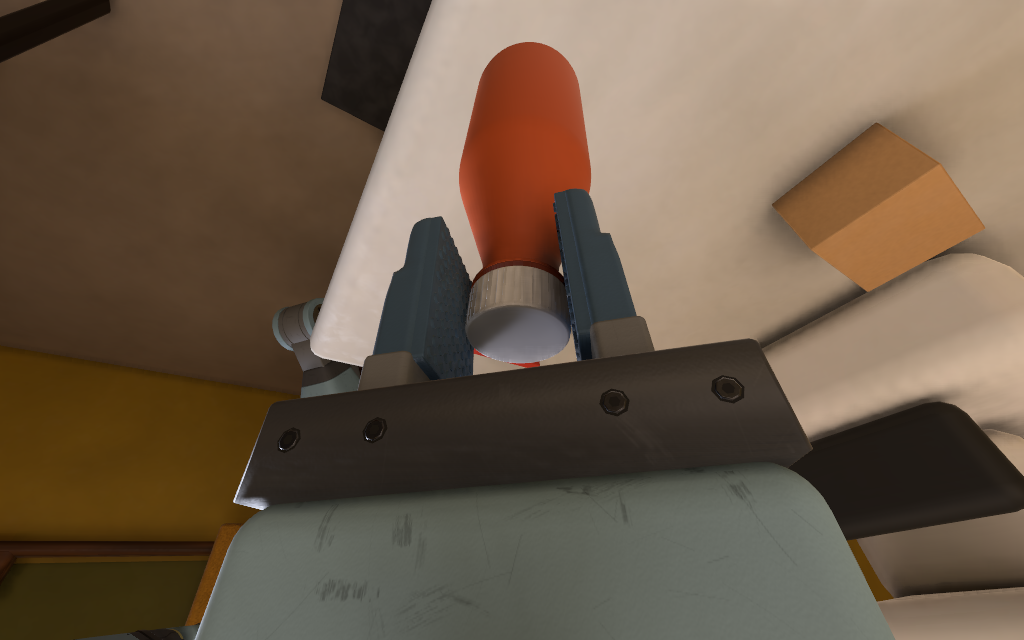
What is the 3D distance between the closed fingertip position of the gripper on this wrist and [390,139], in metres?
0.34

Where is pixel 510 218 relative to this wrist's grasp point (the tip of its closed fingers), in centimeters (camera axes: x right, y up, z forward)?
(0.0, 1.1, 0.2)

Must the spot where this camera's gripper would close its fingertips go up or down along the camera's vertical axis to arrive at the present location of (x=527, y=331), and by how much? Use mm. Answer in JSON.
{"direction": "down", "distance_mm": 28}

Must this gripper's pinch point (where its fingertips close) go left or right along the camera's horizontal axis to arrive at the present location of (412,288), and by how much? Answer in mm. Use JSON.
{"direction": "left", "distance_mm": 25}

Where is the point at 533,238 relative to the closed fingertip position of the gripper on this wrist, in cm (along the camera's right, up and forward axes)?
(0.8, 0.3, -0.1)

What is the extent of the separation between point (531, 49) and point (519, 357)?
16.1 centimetres

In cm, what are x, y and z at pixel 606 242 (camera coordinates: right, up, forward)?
(2.4, 2.0, 9.4)

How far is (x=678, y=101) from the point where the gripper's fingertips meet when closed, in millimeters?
357

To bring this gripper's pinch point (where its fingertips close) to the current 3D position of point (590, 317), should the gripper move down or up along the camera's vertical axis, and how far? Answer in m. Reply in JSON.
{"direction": "down", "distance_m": 0.024}

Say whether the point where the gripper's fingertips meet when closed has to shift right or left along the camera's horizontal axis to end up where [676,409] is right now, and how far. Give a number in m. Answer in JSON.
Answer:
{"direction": "right", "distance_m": 0.027}

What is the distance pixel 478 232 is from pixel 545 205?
0.03 m

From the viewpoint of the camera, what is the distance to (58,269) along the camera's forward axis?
138.8 cm

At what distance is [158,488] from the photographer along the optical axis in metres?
1.70

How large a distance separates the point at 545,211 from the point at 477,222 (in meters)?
0.03

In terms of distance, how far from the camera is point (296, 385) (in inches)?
85.03

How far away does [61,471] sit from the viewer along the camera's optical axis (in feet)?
5.15

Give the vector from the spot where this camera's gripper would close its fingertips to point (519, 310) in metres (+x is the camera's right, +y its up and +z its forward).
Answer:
(0.003, -0.022, -0.021)

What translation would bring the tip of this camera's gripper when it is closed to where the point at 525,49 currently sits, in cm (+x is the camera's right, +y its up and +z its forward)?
(0.8, 11.2, 5.9)

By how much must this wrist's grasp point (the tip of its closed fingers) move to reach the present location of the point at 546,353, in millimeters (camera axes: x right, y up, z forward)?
(13, -36, -2)

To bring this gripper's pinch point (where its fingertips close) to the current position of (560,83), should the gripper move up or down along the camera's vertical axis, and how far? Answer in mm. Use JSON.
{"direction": "up", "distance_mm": 85}
